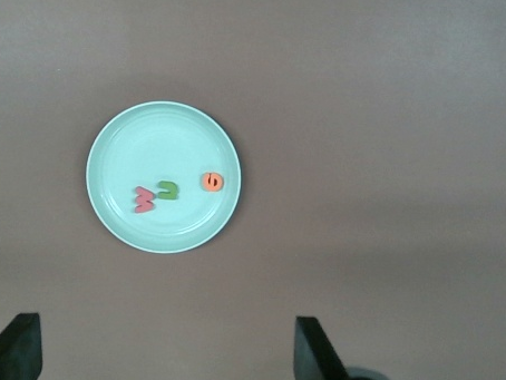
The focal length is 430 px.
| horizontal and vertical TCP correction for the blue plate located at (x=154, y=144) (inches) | left: 2; up: 2 |
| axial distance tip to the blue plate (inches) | 16 |
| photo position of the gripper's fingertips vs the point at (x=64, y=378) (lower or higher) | higher |
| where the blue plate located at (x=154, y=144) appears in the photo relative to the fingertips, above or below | above |
